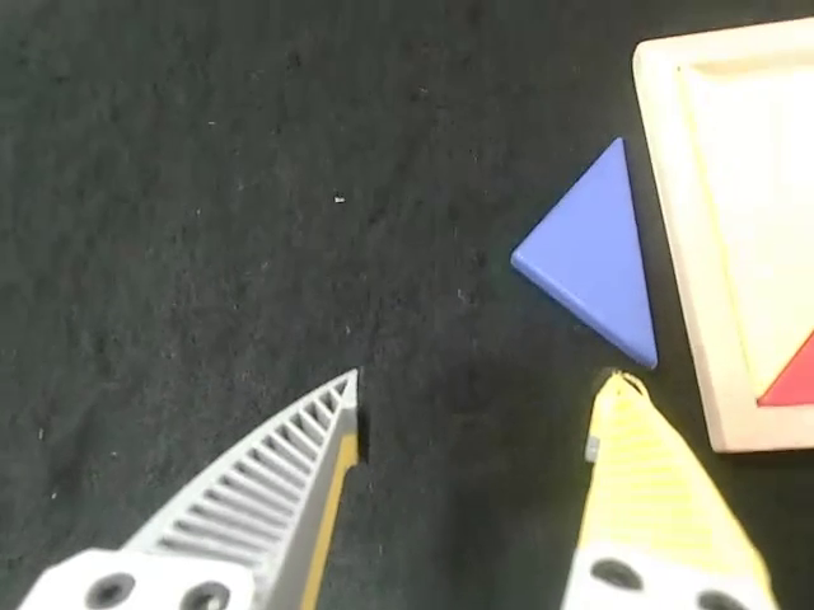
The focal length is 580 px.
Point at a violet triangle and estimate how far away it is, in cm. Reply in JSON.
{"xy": [593, 262], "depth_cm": 15.7}
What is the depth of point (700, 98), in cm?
16.5
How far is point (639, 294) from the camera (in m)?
0.153
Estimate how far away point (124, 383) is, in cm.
17.2
